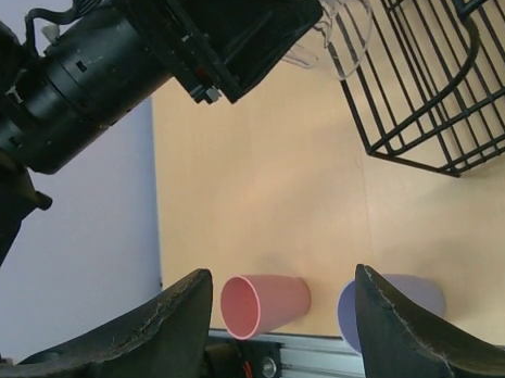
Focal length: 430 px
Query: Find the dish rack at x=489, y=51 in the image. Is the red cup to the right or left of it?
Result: Left
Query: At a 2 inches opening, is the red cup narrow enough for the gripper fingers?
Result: No
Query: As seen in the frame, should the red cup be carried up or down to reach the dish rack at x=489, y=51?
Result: Up
